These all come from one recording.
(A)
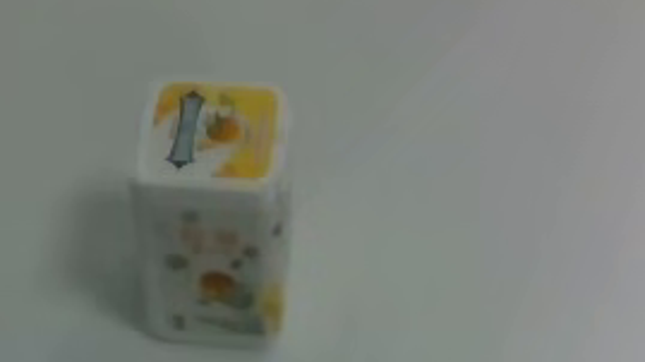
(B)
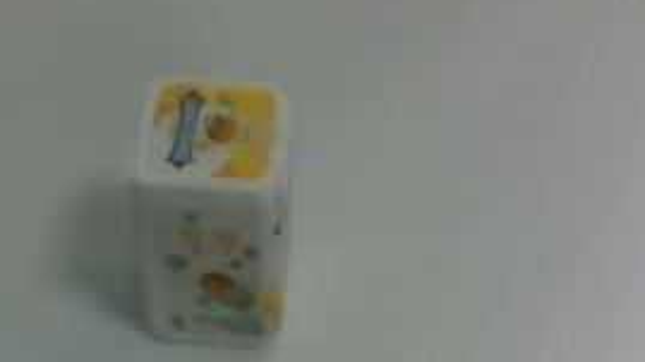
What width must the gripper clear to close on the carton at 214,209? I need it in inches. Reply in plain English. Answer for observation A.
From the image, the width of the carton at 214,209 is estimated at 1.6 inches.
